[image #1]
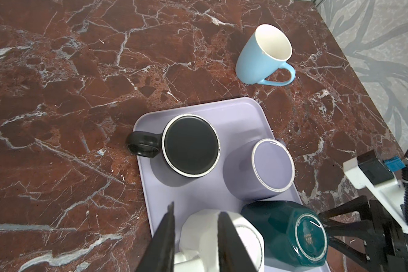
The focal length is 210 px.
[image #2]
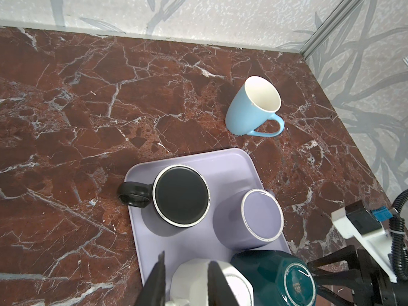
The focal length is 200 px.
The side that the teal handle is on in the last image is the right.
